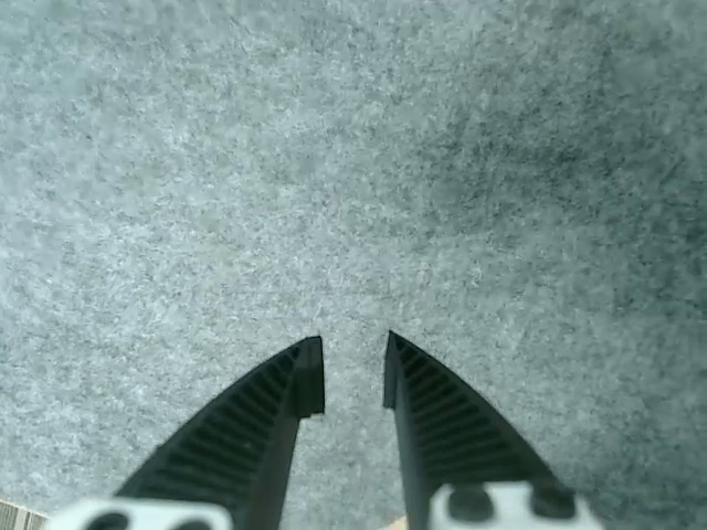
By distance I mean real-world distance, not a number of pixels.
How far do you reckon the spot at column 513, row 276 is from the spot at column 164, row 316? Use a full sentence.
The Euclidean distance from the spot at column 513, row 276 to the spot at column 164, row 316 measures 15.2 cm.
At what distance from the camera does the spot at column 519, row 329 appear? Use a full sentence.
The z-distance from the camera to the spot at column 519, row 329 is 21.0 cm.
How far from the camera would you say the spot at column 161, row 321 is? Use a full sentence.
The spot at column 161, row 321 appears at a camera distance of 22.2 cm.
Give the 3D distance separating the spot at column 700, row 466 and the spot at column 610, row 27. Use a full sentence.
The spot at column 700, row 466 and the spot at column 610, row 27 sit about 18.7 cm from each other.
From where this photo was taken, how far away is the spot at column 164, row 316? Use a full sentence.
The estimated depth of the spot at column 164, row 316 from the camera is 22.2 cm.
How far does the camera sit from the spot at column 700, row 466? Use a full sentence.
The camera is separated from the spot at column 700, row 466 by 21.6 cm.
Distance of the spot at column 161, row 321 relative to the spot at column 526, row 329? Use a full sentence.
The 3D distance between the spot at column 526, row 329 and the spot at column 161, row 321 comes to 15.9 cm.
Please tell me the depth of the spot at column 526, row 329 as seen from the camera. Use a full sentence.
In this image, the depth of the spot at column 526, row 329 is roughly 21.0 cm.
